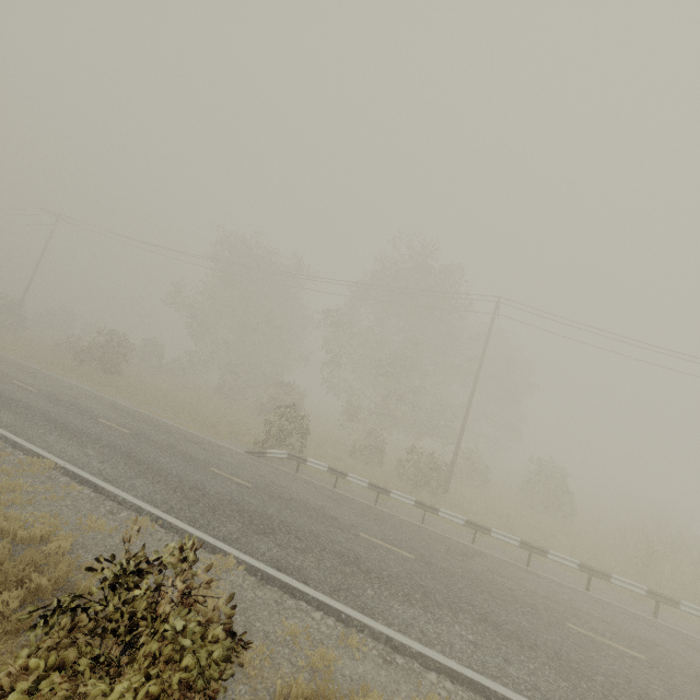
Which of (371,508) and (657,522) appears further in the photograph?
(657,522)

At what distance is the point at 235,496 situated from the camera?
36.2 feet

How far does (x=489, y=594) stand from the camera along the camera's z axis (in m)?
9.54

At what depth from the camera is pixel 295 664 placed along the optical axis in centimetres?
578

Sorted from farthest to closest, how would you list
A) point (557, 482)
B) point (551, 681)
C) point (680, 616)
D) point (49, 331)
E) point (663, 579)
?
point (49, 331) > point (557, 482) > point (663, 579) > point (680, 616) > point (551, 681)

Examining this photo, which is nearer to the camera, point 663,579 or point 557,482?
point 663,579

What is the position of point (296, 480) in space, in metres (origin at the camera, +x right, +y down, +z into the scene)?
(-2.20, 5.42, 14.51)

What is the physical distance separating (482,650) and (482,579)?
3.41 metres

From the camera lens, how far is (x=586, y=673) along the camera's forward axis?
7.44 meters

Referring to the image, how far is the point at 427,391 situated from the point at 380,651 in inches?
878

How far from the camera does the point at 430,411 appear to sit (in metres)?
28.8

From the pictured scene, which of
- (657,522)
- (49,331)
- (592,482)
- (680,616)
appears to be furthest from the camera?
(592,482)

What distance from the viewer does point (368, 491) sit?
16812 millimetres

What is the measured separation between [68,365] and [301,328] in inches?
844

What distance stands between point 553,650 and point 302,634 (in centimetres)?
590

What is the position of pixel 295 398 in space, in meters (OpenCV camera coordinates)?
(-4.10, 3.69, 26.53)

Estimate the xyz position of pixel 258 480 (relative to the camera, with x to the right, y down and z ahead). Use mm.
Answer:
(-3386, 4846, 12977)

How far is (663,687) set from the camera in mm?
7707

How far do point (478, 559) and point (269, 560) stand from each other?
758 centimetres

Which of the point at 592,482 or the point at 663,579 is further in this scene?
the point at 592,482

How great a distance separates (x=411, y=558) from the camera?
10320 millimetres
